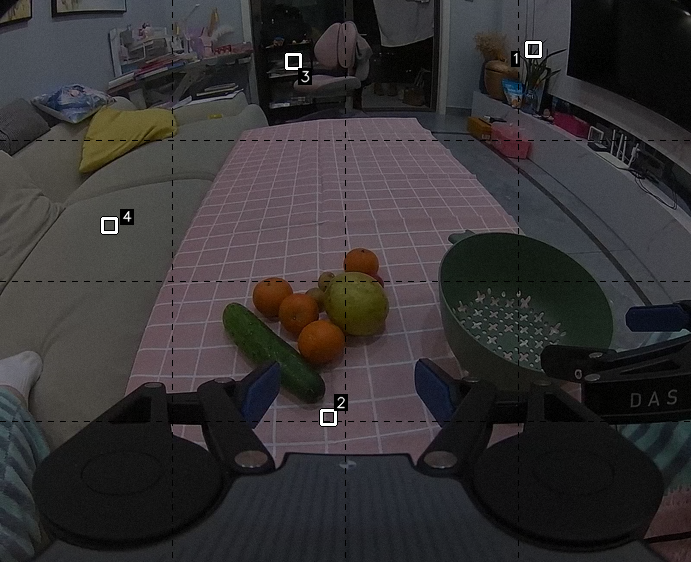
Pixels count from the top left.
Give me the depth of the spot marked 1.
62.6 inches.
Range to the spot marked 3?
89.2 inches.
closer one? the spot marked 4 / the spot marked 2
The spot marked 2.
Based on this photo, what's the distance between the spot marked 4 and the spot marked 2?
25.3 inches.
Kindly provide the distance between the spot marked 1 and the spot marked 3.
78.0 inches.
